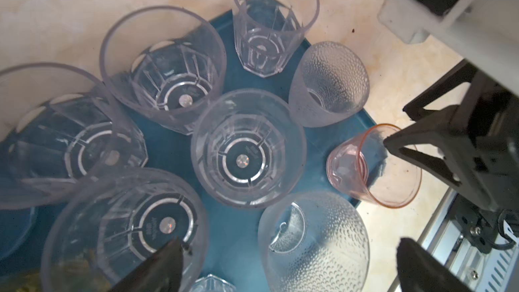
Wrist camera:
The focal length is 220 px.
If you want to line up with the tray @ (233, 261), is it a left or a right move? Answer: left
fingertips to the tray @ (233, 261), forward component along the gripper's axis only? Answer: 7.9 centimetres
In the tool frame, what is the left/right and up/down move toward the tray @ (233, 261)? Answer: 5.5 centimetres to the left; 12.8 centimetres down
